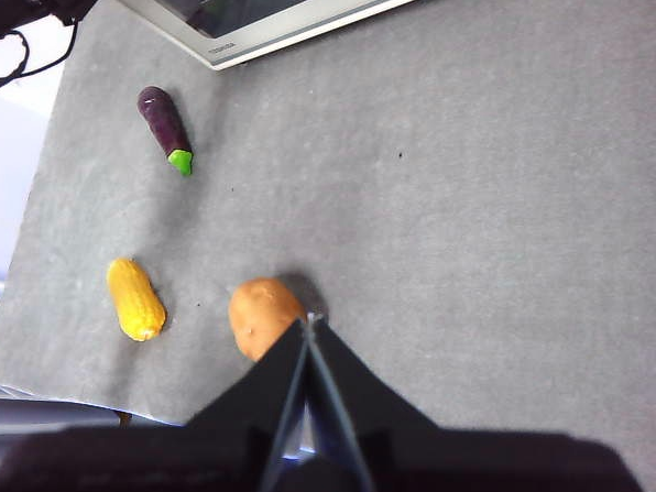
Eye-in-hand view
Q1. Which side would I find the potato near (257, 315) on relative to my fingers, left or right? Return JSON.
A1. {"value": "left"}

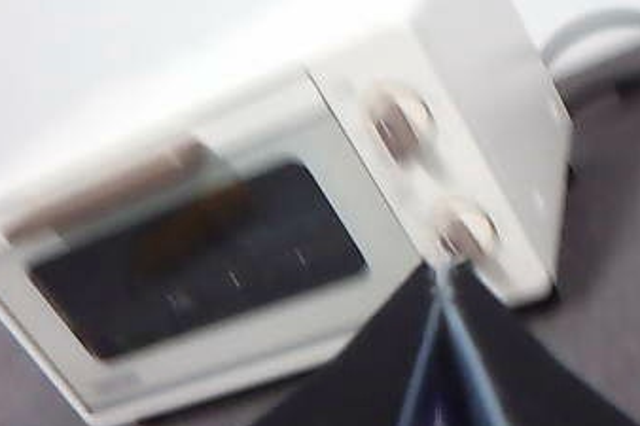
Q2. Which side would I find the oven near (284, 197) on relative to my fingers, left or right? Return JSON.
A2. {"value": "left"}

